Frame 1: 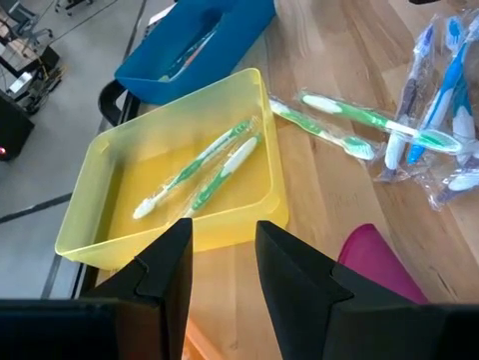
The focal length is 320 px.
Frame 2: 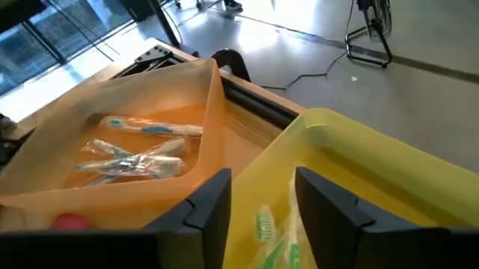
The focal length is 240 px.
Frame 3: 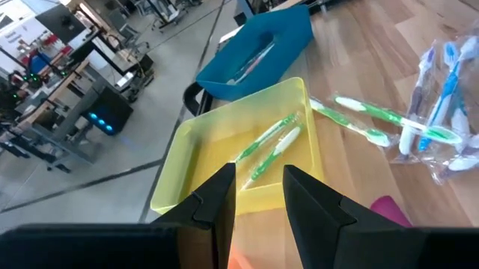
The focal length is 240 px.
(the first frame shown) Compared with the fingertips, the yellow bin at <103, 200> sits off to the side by 0.14 meters to the left.
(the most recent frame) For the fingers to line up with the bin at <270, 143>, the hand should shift 0.04 meters to the right.
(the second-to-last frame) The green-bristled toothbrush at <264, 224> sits 0.21 meters from the camera.
